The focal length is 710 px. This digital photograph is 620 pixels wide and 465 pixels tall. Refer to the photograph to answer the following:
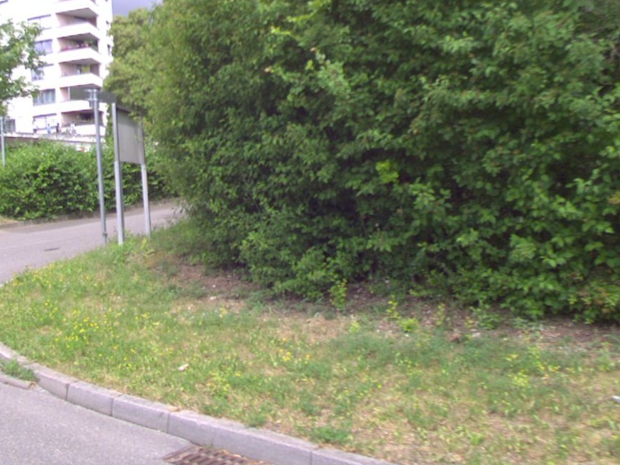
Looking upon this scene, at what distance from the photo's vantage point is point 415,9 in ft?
18.2

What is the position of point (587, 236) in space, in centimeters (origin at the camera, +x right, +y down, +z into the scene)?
(195, 1, 568)

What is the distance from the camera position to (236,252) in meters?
7.70

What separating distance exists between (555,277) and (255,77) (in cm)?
279

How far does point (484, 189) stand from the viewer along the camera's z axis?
6950 millimetres

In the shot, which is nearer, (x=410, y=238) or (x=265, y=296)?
(x=410, y=238)

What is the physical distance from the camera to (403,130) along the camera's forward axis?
19.0ft

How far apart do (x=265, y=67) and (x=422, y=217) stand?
1.80 metres

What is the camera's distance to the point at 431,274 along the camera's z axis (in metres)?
6.43

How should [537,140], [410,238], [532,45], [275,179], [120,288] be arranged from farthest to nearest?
[120,288], [275,179], [410,238], [537,140], [532,45]

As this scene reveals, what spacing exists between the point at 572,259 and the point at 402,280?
1.49 m

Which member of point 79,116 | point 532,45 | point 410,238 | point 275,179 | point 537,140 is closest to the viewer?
point 532,45

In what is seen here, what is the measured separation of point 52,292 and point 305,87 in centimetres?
421

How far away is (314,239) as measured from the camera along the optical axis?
22.9 feet

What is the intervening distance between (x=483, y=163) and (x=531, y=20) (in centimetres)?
109

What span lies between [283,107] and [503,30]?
2.00m

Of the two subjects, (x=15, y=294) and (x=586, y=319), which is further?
(x=15, y=294)

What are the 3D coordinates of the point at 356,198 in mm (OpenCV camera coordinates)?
(403, -314, 6796)

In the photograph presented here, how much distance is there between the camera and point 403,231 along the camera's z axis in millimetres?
6517

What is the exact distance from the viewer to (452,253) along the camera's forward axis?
704 cm

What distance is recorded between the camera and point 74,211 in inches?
802

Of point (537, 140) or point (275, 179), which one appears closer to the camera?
point (537, 140)

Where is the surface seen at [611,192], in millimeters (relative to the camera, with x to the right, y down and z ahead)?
(1962, -273, 5272)
